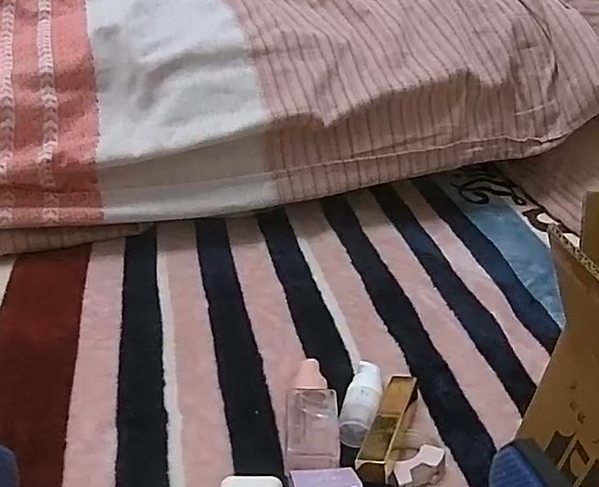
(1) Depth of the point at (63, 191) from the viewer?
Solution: The depth is 46.9 cm.
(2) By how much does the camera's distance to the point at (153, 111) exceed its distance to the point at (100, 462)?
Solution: It's 19.9 cm farther away.
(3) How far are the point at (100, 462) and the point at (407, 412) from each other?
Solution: Just about 19.1 cm.
